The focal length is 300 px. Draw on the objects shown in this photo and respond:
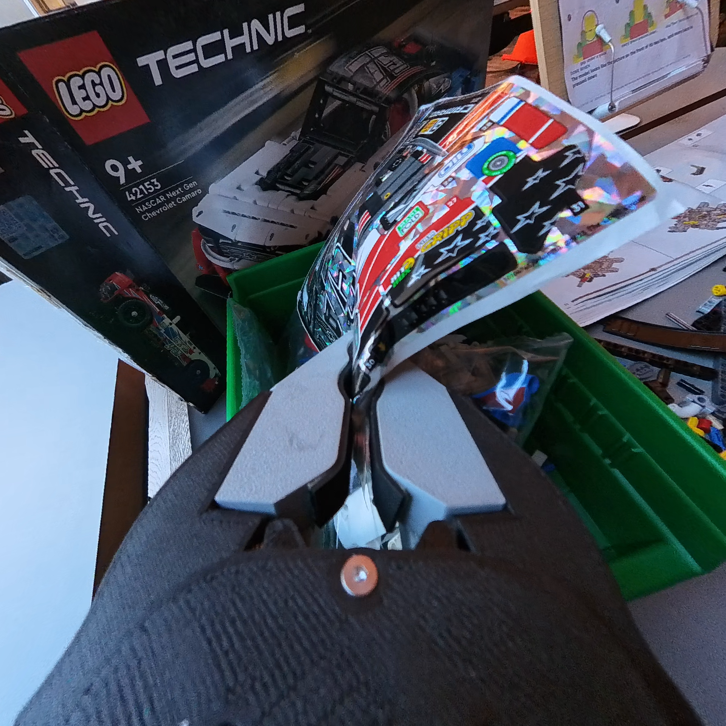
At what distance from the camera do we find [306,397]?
0.305ft

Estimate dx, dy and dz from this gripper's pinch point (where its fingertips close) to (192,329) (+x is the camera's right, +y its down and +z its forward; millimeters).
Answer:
(-154, -15, 122)

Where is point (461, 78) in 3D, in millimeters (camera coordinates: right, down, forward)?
(102, -294, 315)

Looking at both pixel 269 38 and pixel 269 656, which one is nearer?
pixel 269 656

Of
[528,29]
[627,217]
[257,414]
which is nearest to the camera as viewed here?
[627,217]

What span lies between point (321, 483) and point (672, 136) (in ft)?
2.440

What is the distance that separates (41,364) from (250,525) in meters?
0.367

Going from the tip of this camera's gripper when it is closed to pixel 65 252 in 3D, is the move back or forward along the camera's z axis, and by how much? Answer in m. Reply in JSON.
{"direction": "forward", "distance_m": 0.037}

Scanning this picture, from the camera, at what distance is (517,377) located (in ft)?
0.470

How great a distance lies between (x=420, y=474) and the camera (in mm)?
71

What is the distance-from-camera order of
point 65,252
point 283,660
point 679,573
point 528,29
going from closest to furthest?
1. point 283,660
2. point 679,573
3. point 65,252
4. point 528,29

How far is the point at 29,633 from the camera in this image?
0.152 metres

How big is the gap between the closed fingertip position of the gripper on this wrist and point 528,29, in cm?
263.2

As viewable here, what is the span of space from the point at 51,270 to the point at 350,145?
25.1 cm

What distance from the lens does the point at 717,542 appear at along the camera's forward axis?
13.4cm

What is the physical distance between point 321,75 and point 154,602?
0.323 m

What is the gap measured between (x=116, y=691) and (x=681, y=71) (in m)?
0.760

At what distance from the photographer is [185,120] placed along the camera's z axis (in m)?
0.200

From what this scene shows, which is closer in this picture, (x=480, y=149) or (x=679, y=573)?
(x=480, y=149)

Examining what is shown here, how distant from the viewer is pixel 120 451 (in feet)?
0.726

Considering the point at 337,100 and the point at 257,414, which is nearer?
the point at 257,414

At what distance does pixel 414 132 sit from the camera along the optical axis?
134 mm

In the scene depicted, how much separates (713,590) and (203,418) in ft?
1.305

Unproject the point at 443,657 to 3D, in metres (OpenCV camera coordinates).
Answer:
(0.011, 0.040, 0.042)

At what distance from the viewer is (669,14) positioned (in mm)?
414

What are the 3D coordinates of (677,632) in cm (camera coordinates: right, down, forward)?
(17.3, 14.8, 16.8)

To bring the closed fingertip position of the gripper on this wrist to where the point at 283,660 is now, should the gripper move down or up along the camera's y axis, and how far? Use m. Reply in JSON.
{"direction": "down", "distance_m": 0.055}
